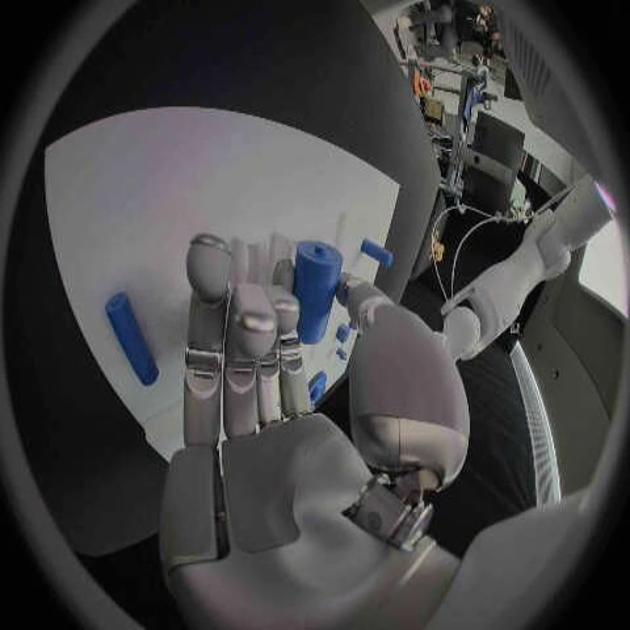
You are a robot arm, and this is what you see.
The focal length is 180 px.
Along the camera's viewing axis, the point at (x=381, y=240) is 10.7 inches out.
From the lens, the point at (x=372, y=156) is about 6.8 inches away.
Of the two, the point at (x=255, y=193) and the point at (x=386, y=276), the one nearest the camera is the point at (x=255, y=193).
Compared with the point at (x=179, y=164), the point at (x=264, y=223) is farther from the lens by 2.1 inches.
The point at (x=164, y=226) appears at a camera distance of 2.9 inches.
